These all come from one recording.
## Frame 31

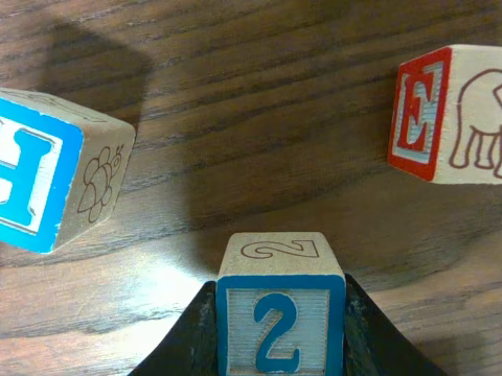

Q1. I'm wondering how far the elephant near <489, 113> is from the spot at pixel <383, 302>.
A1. 0.07 m

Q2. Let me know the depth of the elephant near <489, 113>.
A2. 0.06 m

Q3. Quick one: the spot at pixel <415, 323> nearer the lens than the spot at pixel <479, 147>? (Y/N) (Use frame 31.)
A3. N

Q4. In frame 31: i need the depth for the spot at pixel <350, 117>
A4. 0.10 m

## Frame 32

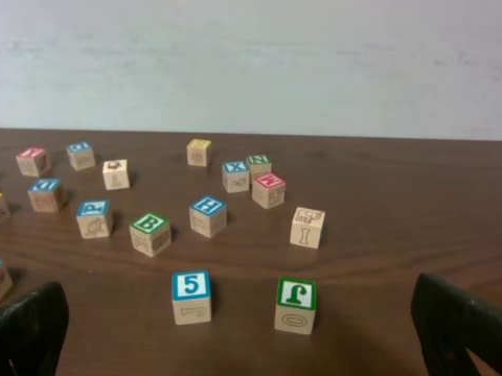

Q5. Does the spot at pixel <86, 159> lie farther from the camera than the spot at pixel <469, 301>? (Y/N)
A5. Y

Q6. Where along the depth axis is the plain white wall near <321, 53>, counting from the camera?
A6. 0.55 m

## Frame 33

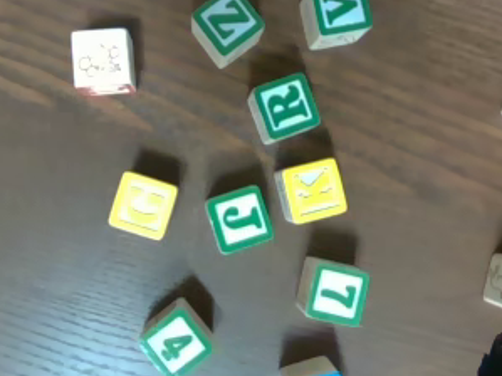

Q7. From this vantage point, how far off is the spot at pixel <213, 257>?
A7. 0.32 m

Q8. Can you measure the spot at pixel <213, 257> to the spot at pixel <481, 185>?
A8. 0.17 m

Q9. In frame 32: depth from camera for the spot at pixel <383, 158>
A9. 0.55 m

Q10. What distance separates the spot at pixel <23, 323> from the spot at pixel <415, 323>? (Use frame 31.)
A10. 0.13 m

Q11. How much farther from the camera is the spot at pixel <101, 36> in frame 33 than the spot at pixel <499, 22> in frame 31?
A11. 0.19 m

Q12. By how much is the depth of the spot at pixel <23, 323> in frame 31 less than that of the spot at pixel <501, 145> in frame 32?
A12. 0.50 m

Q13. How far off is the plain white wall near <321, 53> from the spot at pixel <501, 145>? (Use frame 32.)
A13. 0.36 m

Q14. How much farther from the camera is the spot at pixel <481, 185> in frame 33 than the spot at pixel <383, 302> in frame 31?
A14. 0.23 m

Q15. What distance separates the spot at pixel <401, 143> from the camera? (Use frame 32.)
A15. 0.60 m

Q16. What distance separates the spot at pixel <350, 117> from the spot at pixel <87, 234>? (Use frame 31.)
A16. 0.09 m

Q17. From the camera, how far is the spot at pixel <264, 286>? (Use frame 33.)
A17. 0.32 m

